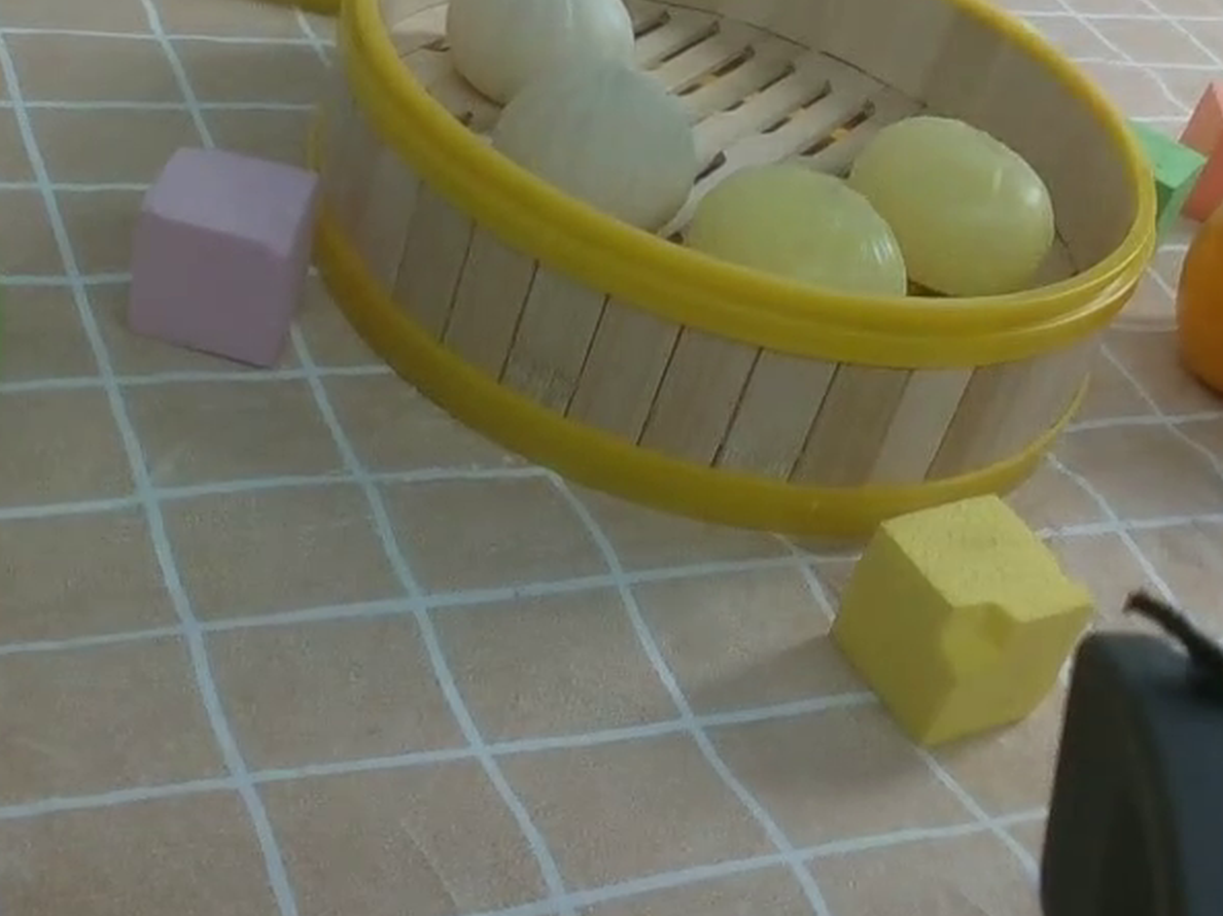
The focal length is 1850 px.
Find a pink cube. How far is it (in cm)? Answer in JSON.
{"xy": [225, 210], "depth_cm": 42.4}
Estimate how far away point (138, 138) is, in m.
0.504
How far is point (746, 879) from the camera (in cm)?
34.9
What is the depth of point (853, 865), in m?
0.359
